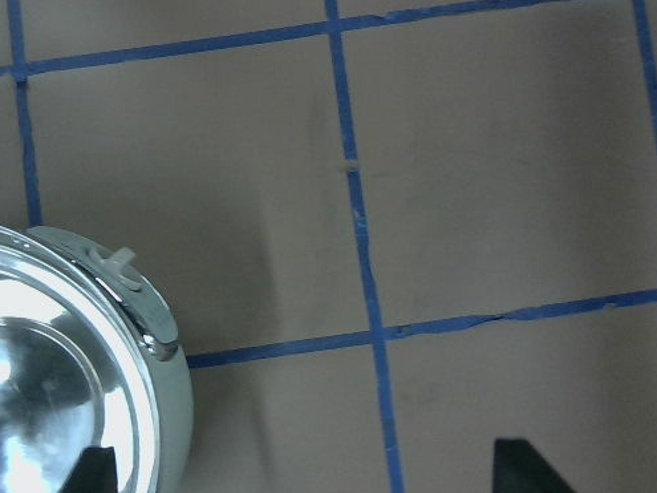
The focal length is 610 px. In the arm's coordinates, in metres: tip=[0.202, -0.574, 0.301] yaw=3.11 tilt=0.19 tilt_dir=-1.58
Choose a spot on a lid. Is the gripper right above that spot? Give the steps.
Lid: pixel (0, 331)
Spot straight below the gripper: (275, 349)
Error right in the image ≈ -0.186 m
Error up in the image ≈ 0.019 m
Image right, in the arm's axes = (cos(yaw), sin(yaw)) = (cos(3.11), sin(3.11)) = (-1.000, 0.032)
Image up, in the arm's axes = (-sin(yaw), cos(yaw)) = (-0.032, -1.000)
Move = error right × image right + error up × image up = -0.186 × (-1.000, 0.032) + 0.019 × (-0.032, -1.000) = (0.185, -0.025) m
Target = tip + move = (0.202, -0.574) + (0.185, -0.025) = (0.387, -0.599) m
Length of the move = √(0.185² + (-0.025)²) = 0.187 m
Lined up (within 0.02 m)? 0.187 ≥ 0.02, so no
